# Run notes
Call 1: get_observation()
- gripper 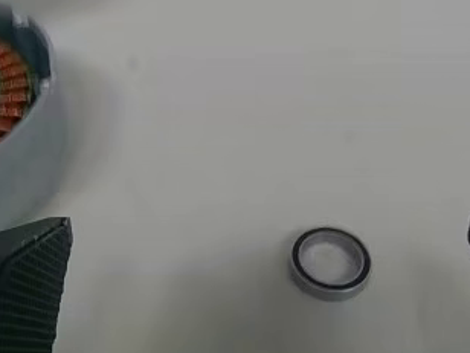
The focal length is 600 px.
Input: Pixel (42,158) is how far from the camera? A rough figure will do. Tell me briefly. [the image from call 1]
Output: About 0.15 m from the camera.
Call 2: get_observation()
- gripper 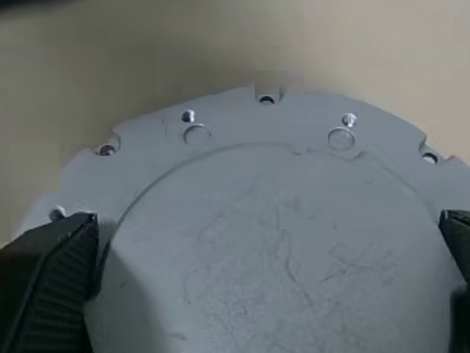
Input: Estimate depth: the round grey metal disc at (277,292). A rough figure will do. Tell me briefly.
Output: Roughly 0.09 m.
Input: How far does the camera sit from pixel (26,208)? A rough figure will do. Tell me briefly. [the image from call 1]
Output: About 0.15 m from the camera.
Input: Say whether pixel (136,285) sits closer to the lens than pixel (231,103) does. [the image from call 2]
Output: Yes.
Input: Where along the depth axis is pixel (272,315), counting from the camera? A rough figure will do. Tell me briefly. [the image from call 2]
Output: Somewhere near 0.09 m.
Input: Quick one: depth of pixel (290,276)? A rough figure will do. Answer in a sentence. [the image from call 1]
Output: The camera is 0.14 m from pixel (290,276).
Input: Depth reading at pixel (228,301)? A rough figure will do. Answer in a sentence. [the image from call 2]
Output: I'd say 0.09 m.
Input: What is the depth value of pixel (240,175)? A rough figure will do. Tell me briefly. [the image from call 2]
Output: About 0.10 m.
